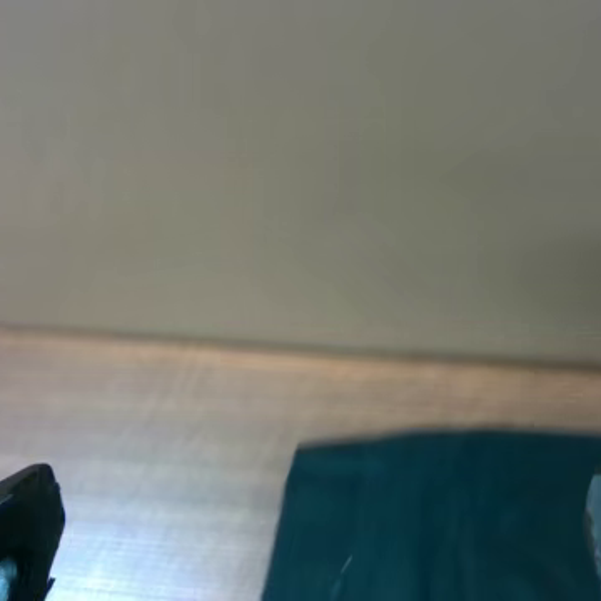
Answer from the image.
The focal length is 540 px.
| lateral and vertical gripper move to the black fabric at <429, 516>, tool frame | 5 cm to the right; 14 cm down |
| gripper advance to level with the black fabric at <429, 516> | 12 cm |
